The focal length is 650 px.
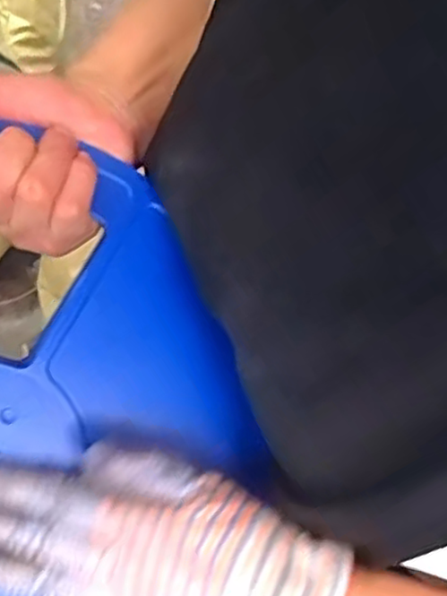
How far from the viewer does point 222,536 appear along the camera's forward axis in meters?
0.28

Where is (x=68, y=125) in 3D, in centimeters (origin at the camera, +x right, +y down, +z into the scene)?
(-7.9, -8.3, 34.5)

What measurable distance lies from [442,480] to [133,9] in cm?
29.9

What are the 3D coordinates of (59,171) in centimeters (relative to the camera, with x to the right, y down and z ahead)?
(-7.7, -5.6, 31.6)

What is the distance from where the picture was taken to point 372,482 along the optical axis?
247mm

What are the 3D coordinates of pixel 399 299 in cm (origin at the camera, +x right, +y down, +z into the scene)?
(5.5, 0.4, 23.1)

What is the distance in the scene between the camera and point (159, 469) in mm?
297

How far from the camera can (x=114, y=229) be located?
341 millimetres

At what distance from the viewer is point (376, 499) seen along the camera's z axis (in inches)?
9.69

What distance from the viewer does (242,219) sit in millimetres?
279

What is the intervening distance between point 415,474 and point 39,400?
0.17 meters

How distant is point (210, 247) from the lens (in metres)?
0.30

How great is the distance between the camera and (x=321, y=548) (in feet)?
0.93

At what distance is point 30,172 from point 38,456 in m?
0.13

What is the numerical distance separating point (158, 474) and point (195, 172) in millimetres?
134

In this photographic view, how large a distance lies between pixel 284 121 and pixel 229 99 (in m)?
0.03

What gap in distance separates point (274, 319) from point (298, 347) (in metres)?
0.02

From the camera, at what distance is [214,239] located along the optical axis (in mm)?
296
